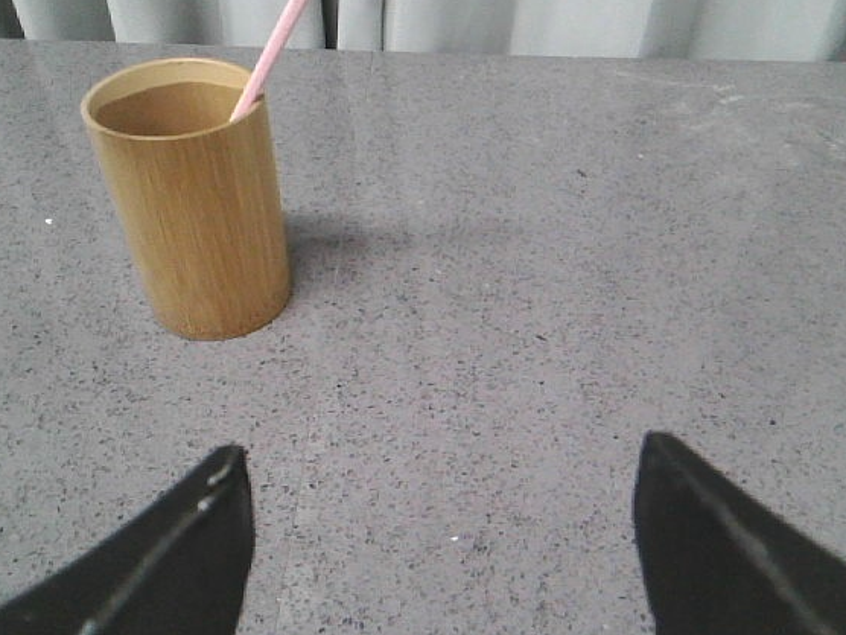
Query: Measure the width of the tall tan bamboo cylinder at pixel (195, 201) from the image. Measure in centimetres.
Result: 7.8
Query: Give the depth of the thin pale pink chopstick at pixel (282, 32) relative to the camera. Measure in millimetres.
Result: 333
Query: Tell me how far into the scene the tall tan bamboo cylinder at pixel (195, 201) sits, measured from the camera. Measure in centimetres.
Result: 34.8
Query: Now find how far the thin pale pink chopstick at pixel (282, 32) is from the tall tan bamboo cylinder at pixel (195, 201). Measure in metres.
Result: 0.086
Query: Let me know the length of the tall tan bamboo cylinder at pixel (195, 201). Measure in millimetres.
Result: 146
